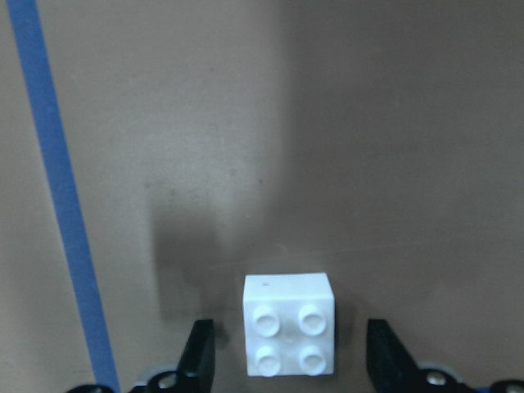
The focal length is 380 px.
Width across the block, please.
Around 1.3 inches, I'd say.

